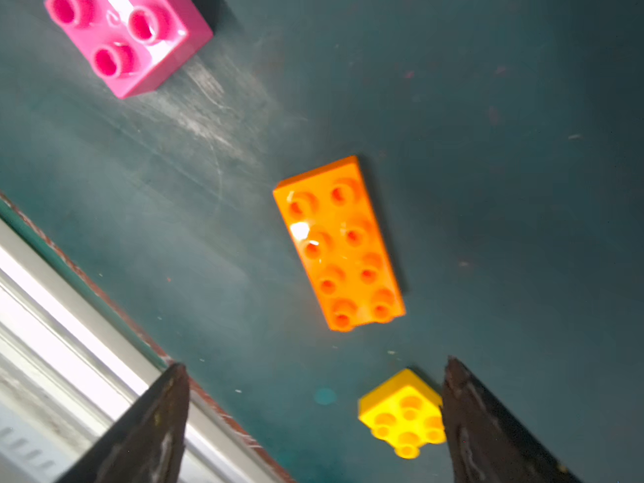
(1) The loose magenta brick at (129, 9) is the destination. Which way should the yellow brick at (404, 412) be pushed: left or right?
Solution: left
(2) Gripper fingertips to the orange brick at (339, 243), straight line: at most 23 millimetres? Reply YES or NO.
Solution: NO
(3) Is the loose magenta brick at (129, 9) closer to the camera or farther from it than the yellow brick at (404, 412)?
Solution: closer
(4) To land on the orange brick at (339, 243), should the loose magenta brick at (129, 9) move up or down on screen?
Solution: down
